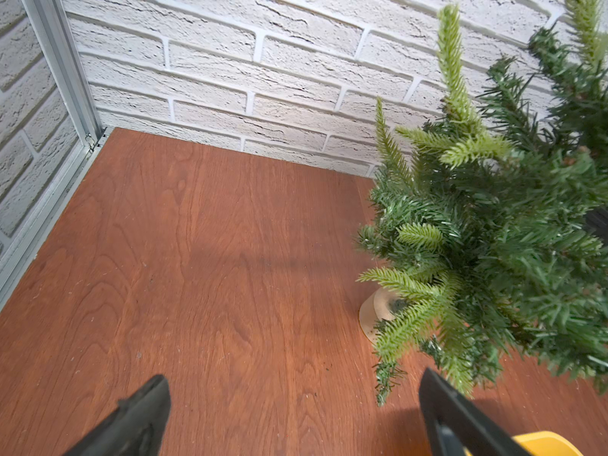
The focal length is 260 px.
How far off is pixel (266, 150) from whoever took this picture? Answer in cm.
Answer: 57.7 centimetres
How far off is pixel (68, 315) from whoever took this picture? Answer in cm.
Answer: 29.4 centimetres
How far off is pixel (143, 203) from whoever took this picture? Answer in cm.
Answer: 40.9 centimetres
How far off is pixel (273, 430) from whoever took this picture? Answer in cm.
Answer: 28.6 centimetres
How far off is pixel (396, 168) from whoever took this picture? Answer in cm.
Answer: 27.8 centimetres
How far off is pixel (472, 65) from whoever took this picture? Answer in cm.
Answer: 49.1 centimetres
